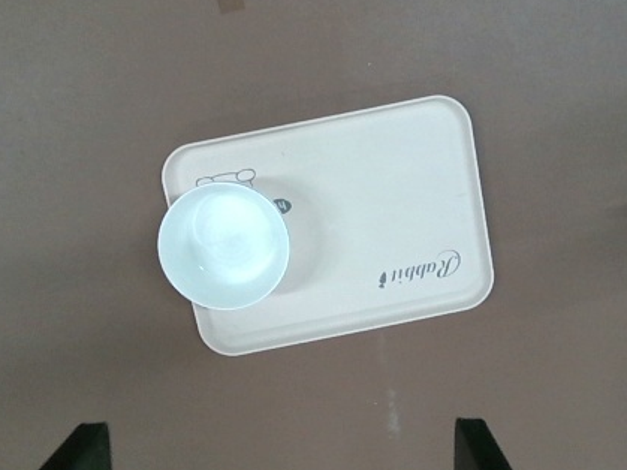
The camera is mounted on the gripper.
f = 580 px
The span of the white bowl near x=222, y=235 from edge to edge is 11.9 cm.
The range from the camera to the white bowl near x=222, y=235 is 56.7 cm.
